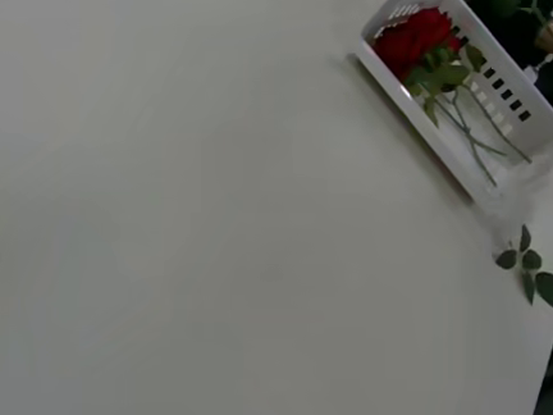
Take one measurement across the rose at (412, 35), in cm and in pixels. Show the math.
True size ≈ 6.9 cm
Edges: (405, 19), (423, 57)
Size in the image = sqrt((423 - 405)^2 + (57 - 19)^2) = 42 px
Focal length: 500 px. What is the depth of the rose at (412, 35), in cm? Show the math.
Depth = focal length * true size / size in the image = 500 * 6.9 / 42 = 82.1 cm
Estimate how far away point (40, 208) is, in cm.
38.3
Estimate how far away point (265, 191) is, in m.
0.531
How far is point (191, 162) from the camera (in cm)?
49.3
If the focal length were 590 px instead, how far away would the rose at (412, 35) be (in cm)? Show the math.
Depth = focal length * true size / size in the image = 590 * 6.9 / 42 = 96.9 cm
